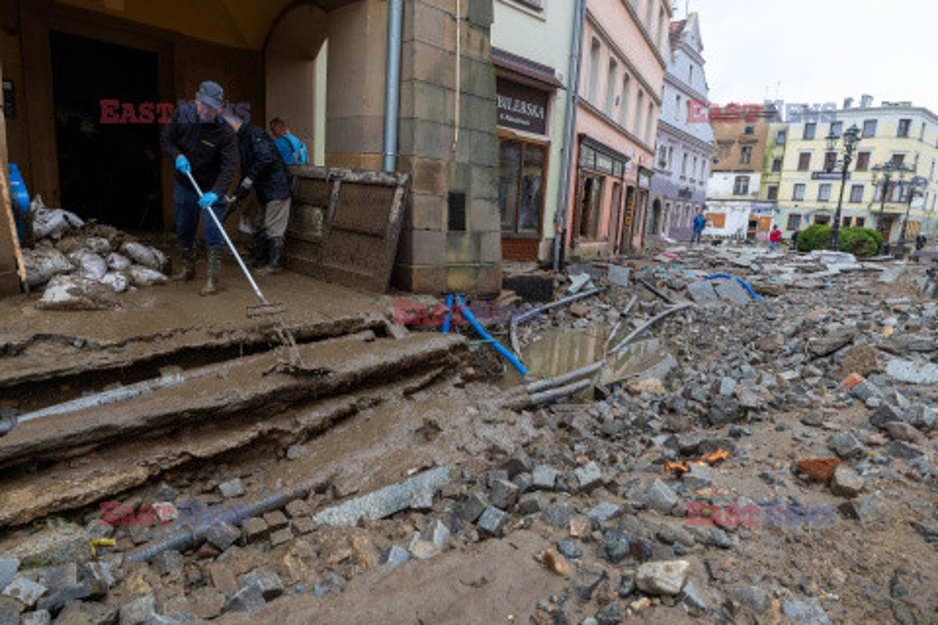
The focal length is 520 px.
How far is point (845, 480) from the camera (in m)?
3.451
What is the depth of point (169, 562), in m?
2.652
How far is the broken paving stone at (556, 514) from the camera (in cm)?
318.4
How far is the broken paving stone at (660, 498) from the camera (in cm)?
338.4
